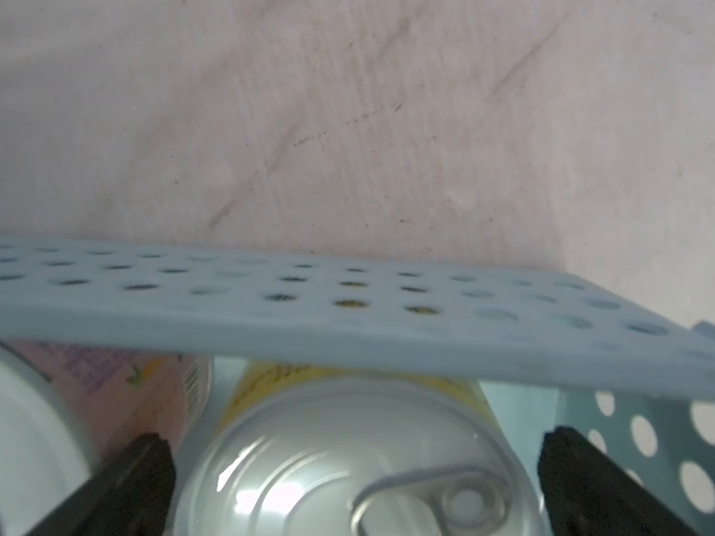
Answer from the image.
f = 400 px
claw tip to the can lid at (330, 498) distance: 0.013 m
